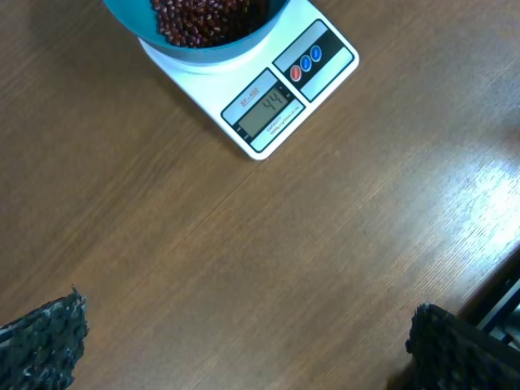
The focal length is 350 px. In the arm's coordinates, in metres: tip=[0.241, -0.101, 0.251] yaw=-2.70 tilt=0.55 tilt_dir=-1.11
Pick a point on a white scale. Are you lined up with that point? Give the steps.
White scale: pixel (259, 91)
Where the gripper would land: (255, 253)
Offset right in the picture ≈ 0.003 m
Offset up in the picture ≈ 0.160 m
Picture right, in the arm's axes = (cos(yaw), sin(yaw)) = (cos(-2.70), sin(-2.70)) = (-0.904, -0.427)
Picture up, in the arm's axes = (-sin(yaw), cos(yaw)) = (0.427, -0.904)
Move = offset right × picture right + offset up × picture up = 0.003 × (-0.904, -0.427) + 0.160 × (0.427, -0.904) = (0.066, -0.146) m
Goal = tip + move = (0.241, -0.101) + (0.066, -0.146) = (0.307, -0.247) m
Distance to move = √(0.066² + (-0.146)²) = 0.160 m
Lined up (within 0.02 m)? 0.160 ≥ 0.02, so no
